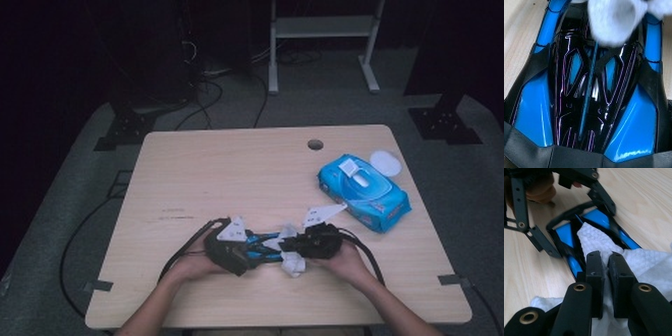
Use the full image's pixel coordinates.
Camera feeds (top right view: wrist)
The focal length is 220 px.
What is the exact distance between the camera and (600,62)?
0.085 metres

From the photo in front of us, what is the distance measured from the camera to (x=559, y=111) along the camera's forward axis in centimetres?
7.8

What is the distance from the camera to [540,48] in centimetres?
9.3

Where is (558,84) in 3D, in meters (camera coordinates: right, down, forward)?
(-0.011, 0.000, 0.083)

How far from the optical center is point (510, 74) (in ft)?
0.419

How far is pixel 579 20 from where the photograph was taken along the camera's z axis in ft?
0.311

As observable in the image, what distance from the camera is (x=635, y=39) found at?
9.4cm

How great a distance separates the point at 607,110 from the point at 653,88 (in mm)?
20

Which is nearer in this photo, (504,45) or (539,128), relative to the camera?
(539,128)

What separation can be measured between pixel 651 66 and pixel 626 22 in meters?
0.020

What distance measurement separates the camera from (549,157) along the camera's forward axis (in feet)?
0.211

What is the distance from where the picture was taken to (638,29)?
98mm

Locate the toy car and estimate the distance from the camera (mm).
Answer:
[589,93], 80 mm

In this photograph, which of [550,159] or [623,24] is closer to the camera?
[550,159]

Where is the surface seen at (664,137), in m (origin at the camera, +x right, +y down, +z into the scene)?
(0.025, 0.018, 0.076)

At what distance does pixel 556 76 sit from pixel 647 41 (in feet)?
0.139

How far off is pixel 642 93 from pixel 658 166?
28 mm

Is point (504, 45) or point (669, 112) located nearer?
point (669, 112)
